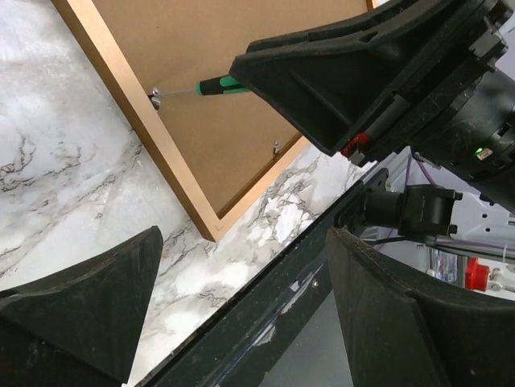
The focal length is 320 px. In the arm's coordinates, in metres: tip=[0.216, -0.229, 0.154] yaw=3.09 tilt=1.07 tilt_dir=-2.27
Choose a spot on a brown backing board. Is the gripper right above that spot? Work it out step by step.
Brown backing board: at (170, 44)
Spot straight below the gripper: (119, 209)
Offset right in the picture ~ 0.040 m
Offset up in the picture ~ 0.129 m
Picture right, in the arm's axes = (cos(yaw), sin(yaw)) = (cos(3.09), sin(3.09)) = (-0.999, 0.052)
Picture up, in the arm's axes = (-sin(yaw), cos(yaw)) = (-0.052, -0.999)
Move = offset right * picture right + offset up * picture up = 0.040 * (-0.999, 0.052) + 0.129 * (-0.052, -0.999) = (-0.047, -0.127) m
New position = tip + move = (0.216, -0.229) + (-0.047, -0.127) = (0.169, -0.356) m
Distance to move = sqrt((-0.047)**2 + (-0.127)**2) = 0.135 m
Lined up (within 0.02 m)? 0.135 >= 0.02, so no
